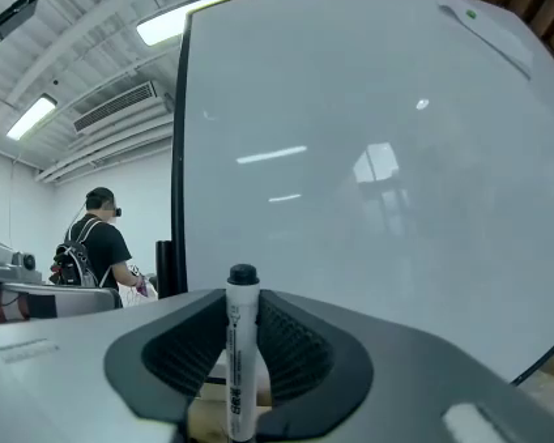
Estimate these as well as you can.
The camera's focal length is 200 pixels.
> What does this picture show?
A gripper holds a white marker with a black cap in front of a large whiteboard, with a person standing in the background on the left.
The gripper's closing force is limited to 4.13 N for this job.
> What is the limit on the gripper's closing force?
The closing force is limited to 4.13 N.
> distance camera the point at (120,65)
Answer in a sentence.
It's roughly 1.213 m from the lens.
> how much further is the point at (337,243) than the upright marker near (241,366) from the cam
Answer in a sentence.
The point at (337,243) is 0.128 m farther back.
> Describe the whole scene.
A dark gripper with ribbed fingers is in the foreground with a black-capped marker between them, and a large, shiny whiteboard fills much of the view behind it. On the left, a person in a dark shirt wearing a backpack and something on their head stands near a white wall. Above are bright ceiling lights, pipes and a vent.
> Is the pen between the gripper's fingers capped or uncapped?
Capped
